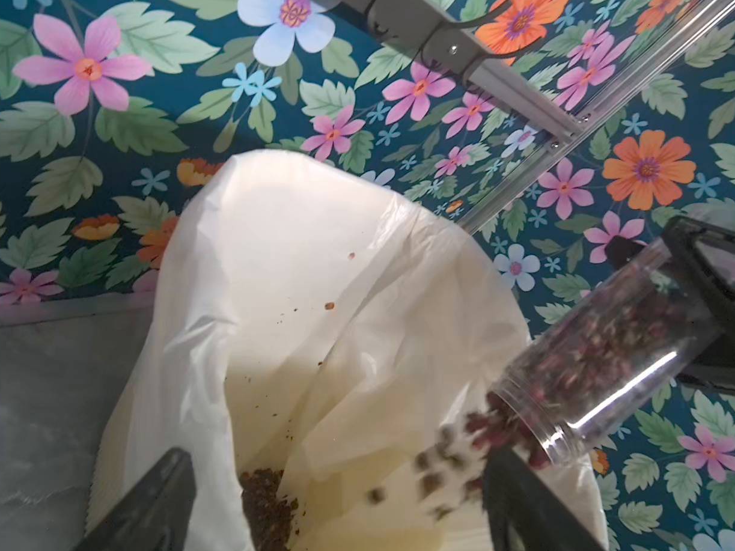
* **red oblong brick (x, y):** Not in this picture.
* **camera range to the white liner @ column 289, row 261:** 29.7 cm.
